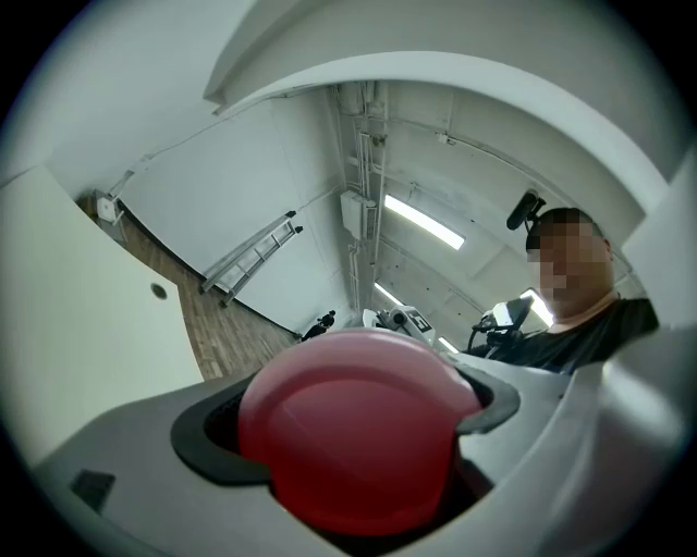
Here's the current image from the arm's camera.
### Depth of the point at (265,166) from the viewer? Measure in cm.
187.3 cm

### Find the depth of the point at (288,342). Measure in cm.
391.7 cm

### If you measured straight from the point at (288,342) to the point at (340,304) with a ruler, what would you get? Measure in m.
2.616 m

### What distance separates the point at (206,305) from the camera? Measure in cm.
185.5 cm

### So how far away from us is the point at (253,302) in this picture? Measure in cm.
318.1 cm

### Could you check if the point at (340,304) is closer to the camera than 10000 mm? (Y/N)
Y

